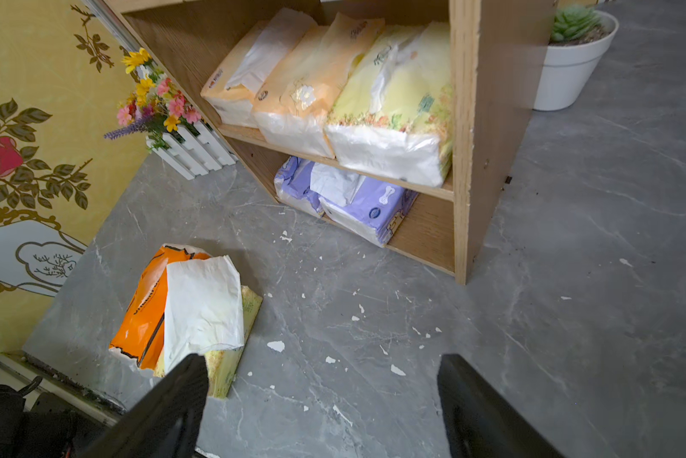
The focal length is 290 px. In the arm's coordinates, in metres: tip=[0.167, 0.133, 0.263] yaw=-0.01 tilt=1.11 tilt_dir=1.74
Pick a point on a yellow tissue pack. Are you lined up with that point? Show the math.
Yellow tissue pack: pixel (390, 122)
Going straight down, the gripper lands at: (409, 406)
Gap right in the picture ~ 0.037 m (measured parallel to the ground, though from here the point appears left of the landing spot)
Gap up in the picture ~ 0.142 m
Picture right, in the arm's axes = (cos(yaw), sin(yaw)) = (cos(-0.01), sin(-0.01)) = (1.000, -0.010)
Picture up, in the arm's axes = (-sin(yaw), cos(yaw)) = (0.010, 1.000)
Move = gap right * picture right + gap up * picture up = 0.037 * (1.000, -0.010) + 0.142 * (0.010, 1.000) = (0.038, 0.142) m
Target = tip + move = (0.167, 0.133) + (0.038, 0.142) = (0.205, 0.275) m
Length of the move = sqrt(0.038**2 + 0.142**2) = 0.147 m
Lined up (within 0.02 m)? 0.147 >= 0.02, so no
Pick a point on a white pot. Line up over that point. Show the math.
White pot: pixel (571, 62)
Going straight down, the gripper lands at: (409, 406)
Gap right in the picture ~ 0.254 m
Gap up in the picture ~ 0.319 m
Picture right, in the arm's axes = (cos(yaw), sin(yaw)) = (cos(-0.01), sin(-0.01)) = (1.000, -0.010)
Picture up, in the arm's axes = (-sin(yaw), cos(yaw)) = (0.010, 1.000)
Move = gap right * picture right + gap up * picture up = 0.254 * (1.000, -0.010) + 0.319 * (0.010, 1.000) = (0.257, 0.316) m
Target = tip + move = (0.167, 0.133) + (0.257, 0.316) = (0.424, 0.449) m
Length of the move = sqrt(0.257**2 + 0.316**2) = 0.407 m
Lined up before the move (within 0.02 m)? 0.407 >= 0.02, so no
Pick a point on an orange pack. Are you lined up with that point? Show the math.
Orange pack: pixel (137, 344)
Going straight down, the gripper lands at: (409, 406)
Gap right in the picture ~ -0.319 m
Gap up in the picture ~ 0.061 m
Picture right, in the arm's axes = (cos(yaw), sin(yaw)) = (cos(-0.01), sin(-0.01)) = (1.000, -0.010)
Picture up, in the arm's axes = (-sin(yaw), cos(yaw)) = (0.010, 1.000)
Move = gap right * picture right + gap up * picture up = -0.319 * (1.000, -0.010) + 0.061 * (0.010, 1.000) = (-0.318, 0.064) m
Target = tip + move = (0.167, 0.133) + (-0.318, 0.064) = (-0.151, 0.197) m
Length of the move = sqrt((-0.318)**2 + 0.064**2) = 0.324 m
Lined up (within 0.02 m)? 0.324 >= 0.02, so no
